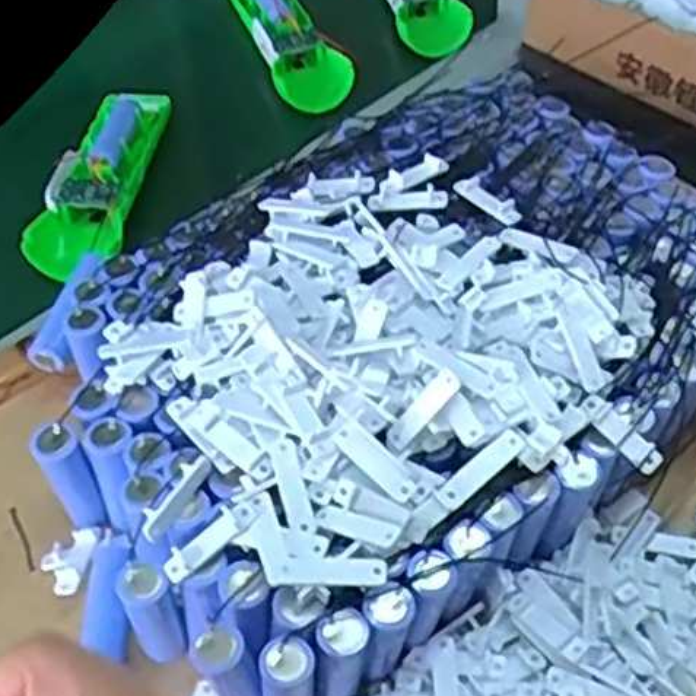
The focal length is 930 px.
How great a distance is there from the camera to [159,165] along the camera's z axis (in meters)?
1.122

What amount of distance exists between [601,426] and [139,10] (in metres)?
0.876

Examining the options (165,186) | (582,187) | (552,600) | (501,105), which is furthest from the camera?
(165,186)

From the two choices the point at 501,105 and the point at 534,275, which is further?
the point at 501,105

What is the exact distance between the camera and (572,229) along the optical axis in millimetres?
446

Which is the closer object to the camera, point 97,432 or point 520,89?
point 97,432

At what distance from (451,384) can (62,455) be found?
0.159m

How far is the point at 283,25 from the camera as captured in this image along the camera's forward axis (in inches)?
27.00

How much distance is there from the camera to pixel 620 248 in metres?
0.433

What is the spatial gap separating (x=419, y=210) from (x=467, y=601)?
0.183m

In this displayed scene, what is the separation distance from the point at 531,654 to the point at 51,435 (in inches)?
8.27

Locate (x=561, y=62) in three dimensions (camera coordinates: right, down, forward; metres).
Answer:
(0.143, -0.191, 0.629)

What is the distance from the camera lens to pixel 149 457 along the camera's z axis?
1.206 ft

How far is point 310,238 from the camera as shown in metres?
0.431

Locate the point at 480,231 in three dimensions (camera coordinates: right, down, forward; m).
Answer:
(0.064, -0.056, 0.448)

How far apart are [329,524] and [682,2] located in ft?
1.437

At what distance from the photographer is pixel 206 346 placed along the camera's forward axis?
0.387 m

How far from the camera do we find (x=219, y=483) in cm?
35.8

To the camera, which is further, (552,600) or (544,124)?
(544,124)

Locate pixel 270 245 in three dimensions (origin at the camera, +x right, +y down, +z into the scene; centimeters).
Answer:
(-3.5, -4.7, 43.2)

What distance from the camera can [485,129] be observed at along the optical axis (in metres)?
0.499

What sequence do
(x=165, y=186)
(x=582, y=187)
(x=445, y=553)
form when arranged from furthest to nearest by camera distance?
(x=165, y=186) > (x=582, y=187) > (x=445, y=553)

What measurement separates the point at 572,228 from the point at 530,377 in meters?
0.117
